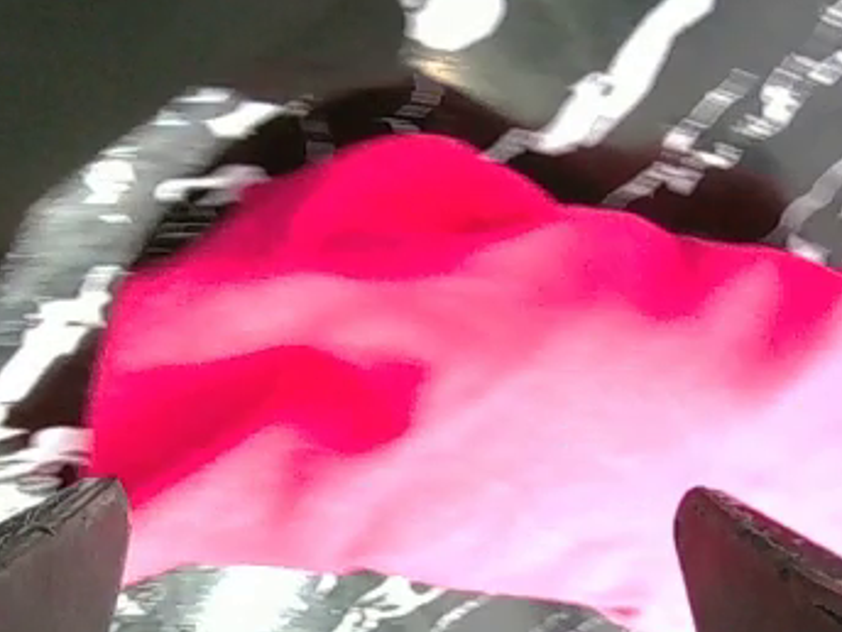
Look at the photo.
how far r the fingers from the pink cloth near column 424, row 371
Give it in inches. roughly 1.9 inches
